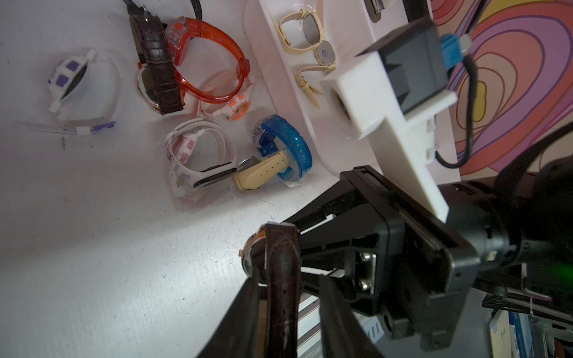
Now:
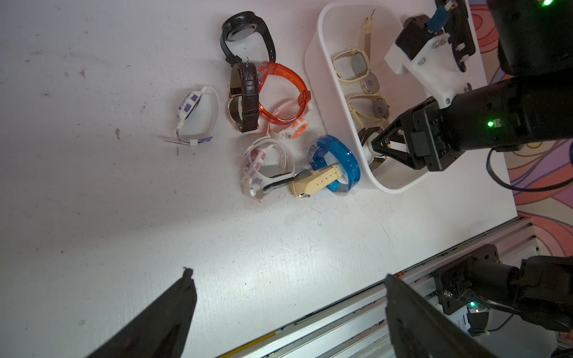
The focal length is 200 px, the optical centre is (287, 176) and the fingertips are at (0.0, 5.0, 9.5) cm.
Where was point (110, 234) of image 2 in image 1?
out of view
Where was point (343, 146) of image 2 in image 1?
[292, 129]
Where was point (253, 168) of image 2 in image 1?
[177, 161]
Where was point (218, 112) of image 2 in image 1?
[120, 87]
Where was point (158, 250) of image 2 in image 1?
[47, 281]
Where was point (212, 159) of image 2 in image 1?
[120, 152]
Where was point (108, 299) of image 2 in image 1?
out of view
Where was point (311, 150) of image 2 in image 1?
[255, 134]
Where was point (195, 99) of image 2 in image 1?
[75, 68]
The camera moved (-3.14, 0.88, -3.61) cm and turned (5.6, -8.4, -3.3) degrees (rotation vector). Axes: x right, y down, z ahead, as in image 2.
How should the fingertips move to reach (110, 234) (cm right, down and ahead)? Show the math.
Same point in image 1: out of view, so can't triangulate
Estimated depth ~ 19.3 cm
Right of the camera ~ -17.0 cm
Down from the camera ~ 5.3 cm
From the fingertips = (right, down, depth) - fingertips = (-17.0, 5.3, 19.3) - (0.0, 5.0, 9.5) = (-17.0, 0.3, 9.8) cm
Would closing now pinch that exact spot? no
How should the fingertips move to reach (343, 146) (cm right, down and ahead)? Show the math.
Same point in image 1: (292, 129)
Lens distortion: small
Corrected for the turn = (292, 129) rotated by (-5.6, 8.4, 3.3) degrees = (323, 150)
Parallax in x = 323 - 343 = -20 px
Pixels from centre = 323 - 287 = 36 px
Depth = (focal length * move right - pixels from centre * move ahead) / parallax = (200 * (-3.14) - 36 * (-3.61)) / (-20) = (-628 - (-129.96)) / (-20) = -498.04 / (-20) = 24.9 cm
Right of the camera ~ 7.1 cm
Down from the camera ~ -3.4 cm
From the fingertips = (right, down, depth) - fingertips = (7.1, -3.4, 24.9) - (0.0, 5.0, 9.5) = (7.1, -8.4, 15.4) cm
Would closing now pinch that exact spot? no
